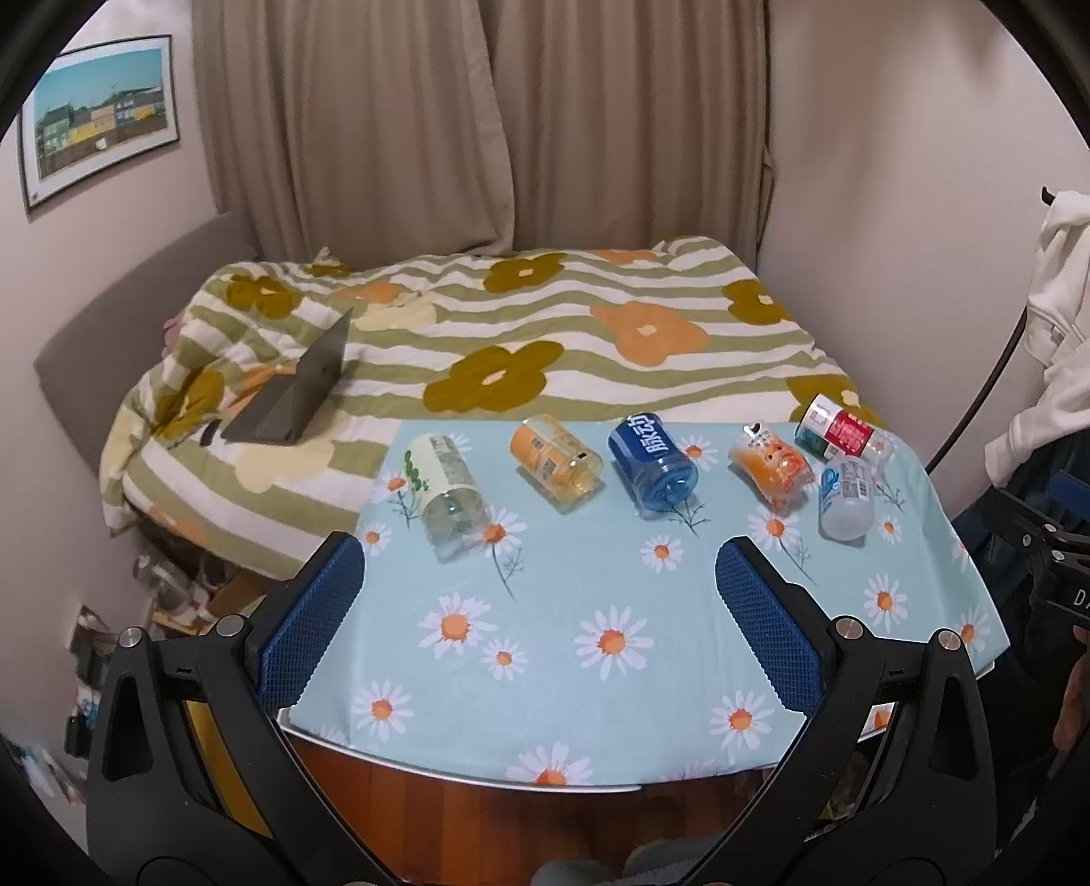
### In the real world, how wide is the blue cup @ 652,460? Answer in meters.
0.060 meters or so.

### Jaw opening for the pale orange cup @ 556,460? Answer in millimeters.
Probably around 64 millimeters.

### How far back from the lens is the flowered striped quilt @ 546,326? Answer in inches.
About 38.6 inches from the camera.

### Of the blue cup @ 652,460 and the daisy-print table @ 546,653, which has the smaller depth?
The closer one is the daisy-print table.

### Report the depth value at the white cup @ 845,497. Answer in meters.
Its depth is about 0.329 meters.

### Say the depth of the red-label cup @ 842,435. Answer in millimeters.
The depth is 400 millimeters.

